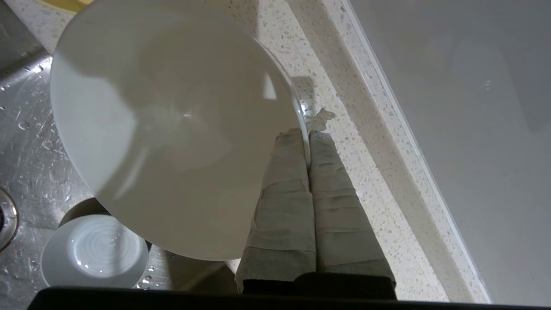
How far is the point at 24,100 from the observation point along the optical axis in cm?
35.9

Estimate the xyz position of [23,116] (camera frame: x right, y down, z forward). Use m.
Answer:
(-0.334, -0.051, 0.360)

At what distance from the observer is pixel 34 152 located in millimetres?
370

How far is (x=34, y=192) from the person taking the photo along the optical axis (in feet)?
1.23

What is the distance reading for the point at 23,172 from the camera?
1.211ft

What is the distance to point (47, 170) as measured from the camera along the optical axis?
0.38 meters

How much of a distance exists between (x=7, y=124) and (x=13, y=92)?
42 millimetres

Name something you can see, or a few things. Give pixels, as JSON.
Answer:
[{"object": "white bowl", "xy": [172, 125]}, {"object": "speckled counter", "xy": [357, 142]}]

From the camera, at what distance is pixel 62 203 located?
38.7 centimetres

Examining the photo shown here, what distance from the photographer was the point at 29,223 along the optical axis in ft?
1.24

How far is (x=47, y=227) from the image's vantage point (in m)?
0.39

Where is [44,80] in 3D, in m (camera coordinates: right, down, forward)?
(-0.311, -0.101, 0.366)
